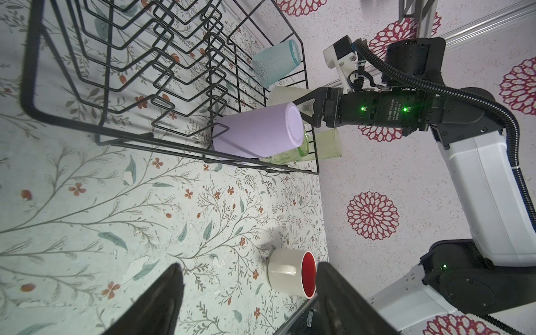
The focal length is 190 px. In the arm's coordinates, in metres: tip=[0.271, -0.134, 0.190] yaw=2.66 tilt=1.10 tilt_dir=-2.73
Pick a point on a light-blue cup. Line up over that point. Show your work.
Light-blue cup: at (276, 62)
Where the gripper would land: (117, 251)
Error right in the image ≈ 0.222 m
Error up in the image ≈ 0.362 m
Image right, in the arm's axes = (cos(yaw), sin(yaw)) = (cos(2.66), sin(2.66)) = (-0.886, 0.463)
Image up, in the arm's axes = (-sin(yaw), cos(yaw)) = (-0.463, -0.886)
Move = error right · image right + error up · image up = 0.222 · (-0.886, 0.463) + 0.362 · (-0.463, -0.886) = (-0.364, -0.218) m
Goal = tip + move = (0.271, -0.134) + (-0.364, -0.218) = (-0.093, -0.352) m
Distance to move = √((-0.364)² + (-0.218)²) = 0.424 m
Already lined up (within 0.02 m)? 0.424 ≥ 0.02, so no
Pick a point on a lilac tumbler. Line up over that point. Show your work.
Lilac tumbler: at (265, 131)
Where the gripper would land: (117, 251)
Error right in the image ≈ 0.115 m
Error up in the image ≈ 0.141 m
Image right, in the arm's axes = (cos(yaw), sin(yaw)) = (cos(2.66), sin(2.66)) = (-0.886, 0.463)
Image up, in the arm's axes = (-sin(yaw), cos(yaw)) = (-0.463, -0.886)
Move = error right · image right + error up · image up = 0.115 · (-0.886, 0.463) + 0.141 · (-0.463, -0.886) = (-0.167, -0.072) m
Goal = tip + move = (0.271, -0.134) + (-0.167, -0.072) = (0.104, -0.206) m
Distance to move = √((-0.167)² + (-0.072)²) = 0.182 m
Already lined up (within 0.02 m)? 0.182 ≥ 0.02, so no
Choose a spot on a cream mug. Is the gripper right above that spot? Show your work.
Cream mug: at (291, 263)
Where the gripper would land: (117, 251)
Error right in the image ≈ 0.291 m
Error up in the image ≈ -0.042 m
Image right, in the arm's axes = (cos(yaw), sin(yaw)) = (cos(2.66), sin(2.66)) = (-0.886, 0.463)
Image up, in the arm's axes = (-sin(yaw), cos(yaw)) = (-0.463, -0.886)
Move = error right · image right + error up · image up = 0.291 · (-0.886, 0.463) + (-0.042) · (-0.463, -0.886) = (-0.238, 0.172) m
Goal = tip + move = (0.271, -0.134) + (-0.238, 0.172) = (0.033, 0.038) m
Distance to move = √((-0.238)² + 0.172²) = 0.294 m
Lined up (within 0.02 m)? 0.294 ≥ 0.02, so no
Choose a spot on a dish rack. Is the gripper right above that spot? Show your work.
Dish rack: at (174, 40)
Where the gripper would land: (117, 251)
Error right in the image ≈ 0.026 m
Error up in the image ≈ 0.304 m
Image right, in the arm's axes = (cos(yaw), sin(yaw)) = (cos(2.66), sin(2.66)) = (-0.886, 0.463)
Image up, in the arm's axes = (-sin(yaw), cos(yaw)) = (-0.463, -0.886)
Move = error right · image right + error up · image up = 0.026 · (-0.886, 0.463) + 0.304 · (-0.463, -0.886) = (-0.164, -0.257) m
Goal = tip + move = (0.271, -0.134) + (-0.164, -0.257) = (0.107, -0.391) m
Distance to move = √((-0.164)² + (-0.257)²) = 0.305 m
Lined up (within 0.02 m)? 0.305 ≥ 0.02, so no
